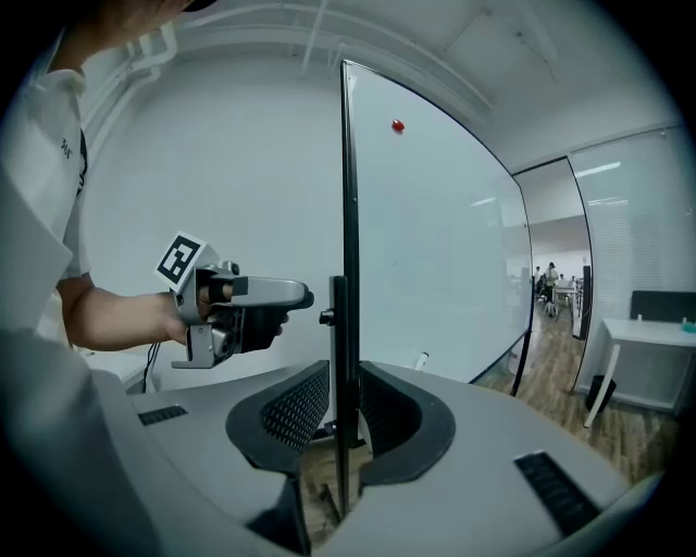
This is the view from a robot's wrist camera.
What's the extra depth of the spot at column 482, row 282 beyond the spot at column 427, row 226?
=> 8.6 cm
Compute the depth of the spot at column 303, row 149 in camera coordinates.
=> 91.6 cm
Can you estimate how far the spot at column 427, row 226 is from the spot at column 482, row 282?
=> 26.1 cm
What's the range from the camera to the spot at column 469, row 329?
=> 35.9 cm
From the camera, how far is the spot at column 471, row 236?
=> 36.3 cm
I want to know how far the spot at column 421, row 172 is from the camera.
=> 29.8 cm
